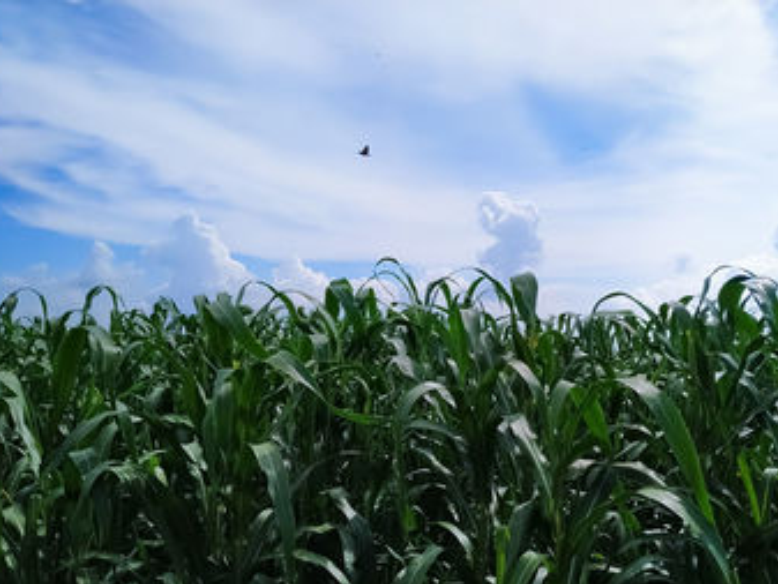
1. Of the green leaf at (675, 439) and the surface at (753, 532), which one is farther from the camera? Tell me briefly.
It would be the surface at (753, 532).
2. Guess how far the surface at (513, 541) is from the lens. Tell me briefly.
331 centimetres or so.
3. What's the straight distance from the green leaf at (675, 439) over to the surface at (753, 532)? Tell me briefly.
roughly 76 centimetres
